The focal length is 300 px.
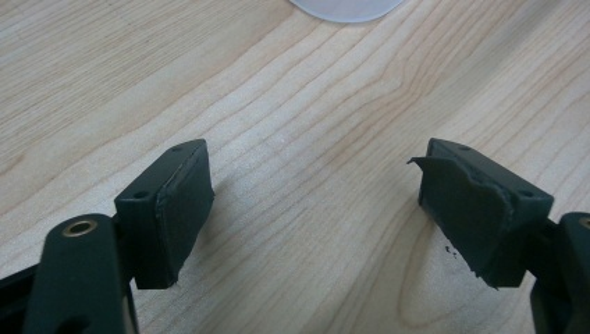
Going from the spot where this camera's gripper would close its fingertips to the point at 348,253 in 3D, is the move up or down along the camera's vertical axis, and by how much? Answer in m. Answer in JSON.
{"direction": "down", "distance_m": 0.026}

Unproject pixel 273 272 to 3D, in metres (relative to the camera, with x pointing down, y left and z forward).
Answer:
(0.033, 0.007, 0.095)

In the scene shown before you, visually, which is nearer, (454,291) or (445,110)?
(454,291)

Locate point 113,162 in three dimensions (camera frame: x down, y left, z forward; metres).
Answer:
(-0.002, 0.067, 0.111)

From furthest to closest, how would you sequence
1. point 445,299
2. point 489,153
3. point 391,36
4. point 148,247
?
point 391,36, point 489,153, point 445,299, point 148,247

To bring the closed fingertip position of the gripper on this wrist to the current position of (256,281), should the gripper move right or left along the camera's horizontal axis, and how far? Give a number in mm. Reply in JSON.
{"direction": "left", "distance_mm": 22}

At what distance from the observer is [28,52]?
0.436 feet

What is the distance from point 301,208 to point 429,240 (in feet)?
0.144

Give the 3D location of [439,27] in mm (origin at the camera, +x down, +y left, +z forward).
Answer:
(-66, -67, 141)

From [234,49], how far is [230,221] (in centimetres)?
7.8

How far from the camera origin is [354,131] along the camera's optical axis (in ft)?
0.383

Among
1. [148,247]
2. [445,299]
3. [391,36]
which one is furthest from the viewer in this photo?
[391,36]

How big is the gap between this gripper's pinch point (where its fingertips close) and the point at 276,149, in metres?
0.019

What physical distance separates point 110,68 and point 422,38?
139 mm

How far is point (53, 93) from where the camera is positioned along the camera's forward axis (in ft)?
0.405

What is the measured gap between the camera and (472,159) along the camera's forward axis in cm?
7.7

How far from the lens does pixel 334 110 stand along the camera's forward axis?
121 millimetres

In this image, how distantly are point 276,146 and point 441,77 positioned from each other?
0.254 feet

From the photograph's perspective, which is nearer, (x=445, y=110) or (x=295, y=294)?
(x=295, y=294)

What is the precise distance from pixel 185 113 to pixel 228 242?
5.5 centimetres

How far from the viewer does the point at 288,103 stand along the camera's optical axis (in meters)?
0.122

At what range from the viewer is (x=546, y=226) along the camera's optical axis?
6.4 centimetres

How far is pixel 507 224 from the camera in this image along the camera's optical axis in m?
0.064

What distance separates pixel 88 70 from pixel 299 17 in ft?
0.318

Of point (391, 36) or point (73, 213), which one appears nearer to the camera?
point (73, 213)

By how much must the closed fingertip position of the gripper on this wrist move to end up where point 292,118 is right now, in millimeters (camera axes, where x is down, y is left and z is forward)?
(-21, 11, 7)

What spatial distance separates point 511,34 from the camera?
139mm
